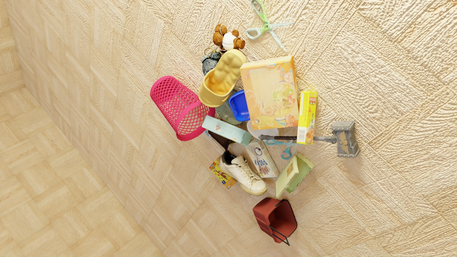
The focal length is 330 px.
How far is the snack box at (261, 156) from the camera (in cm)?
120.5
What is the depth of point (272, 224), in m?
1.164
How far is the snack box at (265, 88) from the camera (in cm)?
95.0
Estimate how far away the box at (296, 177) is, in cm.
112.2
